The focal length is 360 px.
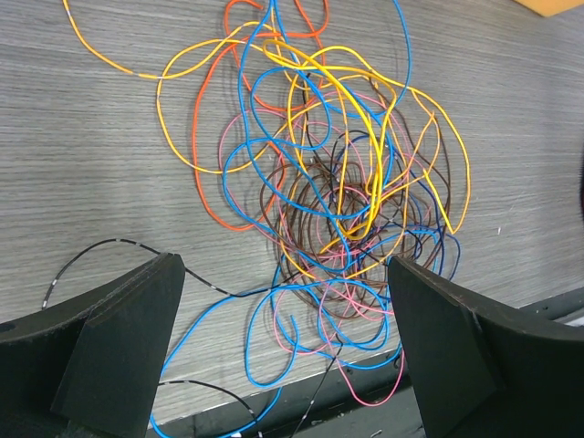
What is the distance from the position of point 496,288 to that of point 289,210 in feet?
0.91

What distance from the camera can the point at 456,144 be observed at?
0.35m

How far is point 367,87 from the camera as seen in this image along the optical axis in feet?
0.97

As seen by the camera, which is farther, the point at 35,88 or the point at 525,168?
the point at 525,168

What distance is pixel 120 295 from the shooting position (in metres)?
0.10

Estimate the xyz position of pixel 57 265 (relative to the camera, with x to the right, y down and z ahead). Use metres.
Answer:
(-0.133, 0.025, 0.200)

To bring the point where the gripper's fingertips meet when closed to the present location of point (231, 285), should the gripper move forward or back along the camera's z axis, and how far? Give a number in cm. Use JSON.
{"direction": "forward", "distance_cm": 10.0}

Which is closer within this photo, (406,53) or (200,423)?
(200,423)

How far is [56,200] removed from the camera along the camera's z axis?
7.79 inches

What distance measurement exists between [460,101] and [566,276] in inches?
11.69

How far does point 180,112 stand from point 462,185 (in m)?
0.28

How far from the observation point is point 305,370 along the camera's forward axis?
0.925 feet

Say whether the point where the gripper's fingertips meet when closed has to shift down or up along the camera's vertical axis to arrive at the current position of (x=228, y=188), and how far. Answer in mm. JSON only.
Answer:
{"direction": "up", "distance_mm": 40}

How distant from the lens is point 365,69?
294mm

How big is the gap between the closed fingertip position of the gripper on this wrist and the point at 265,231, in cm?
11.2

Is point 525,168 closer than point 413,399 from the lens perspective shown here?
No

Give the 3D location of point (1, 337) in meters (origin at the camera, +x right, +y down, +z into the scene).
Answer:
(-0.052, 0.021, 0.064)

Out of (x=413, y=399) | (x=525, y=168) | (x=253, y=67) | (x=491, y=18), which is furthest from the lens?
(x=525, y=168)

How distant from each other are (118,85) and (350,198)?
0.588 feet

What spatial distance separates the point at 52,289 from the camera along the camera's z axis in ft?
0.65

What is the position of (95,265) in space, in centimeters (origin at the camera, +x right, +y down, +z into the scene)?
(-11.6, 2.6, 20.9)

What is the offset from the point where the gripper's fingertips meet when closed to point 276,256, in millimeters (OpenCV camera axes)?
(-8, 8, 116)

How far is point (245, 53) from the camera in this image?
23.3 cm

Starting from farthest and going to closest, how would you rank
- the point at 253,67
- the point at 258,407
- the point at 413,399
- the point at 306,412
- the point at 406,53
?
the point at 413,399
the point at 406,53
the point at 306,412
the point at 258,407
the point at 253,67

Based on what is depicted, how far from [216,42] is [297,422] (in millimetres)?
293

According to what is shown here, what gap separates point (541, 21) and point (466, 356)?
1.582ft

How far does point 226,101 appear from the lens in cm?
24.1
